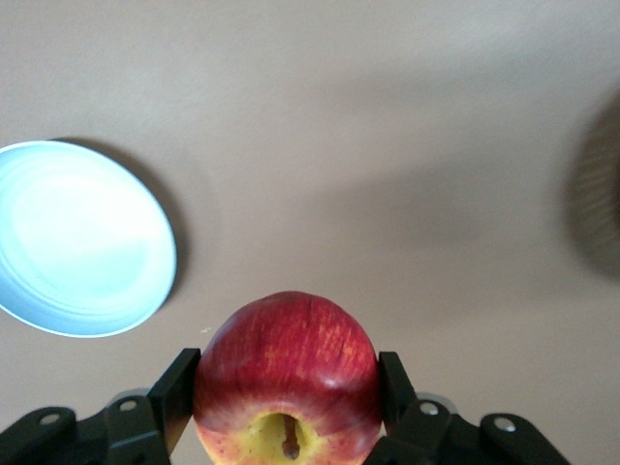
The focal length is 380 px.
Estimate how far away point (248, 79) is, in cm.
33.0
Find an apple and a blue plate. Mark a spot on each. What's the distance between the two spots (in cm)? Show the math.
Apple: pixel (287, 378), depth ≈ 11.6 cm
Blue plate: pixel (89, 251), depth ≈ 37.4 cm
Difference in the image plane ≈ 21.8 cm
Depth difference = 37.4 − 11.6 = 25.8 cm
Straight-line distance = √(difference in the image plane² + depth difference²) = √(21.8² + 25.8²) = 33.8 cm
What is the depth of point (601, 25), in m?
0.327
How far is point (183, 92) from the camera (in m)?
0.331
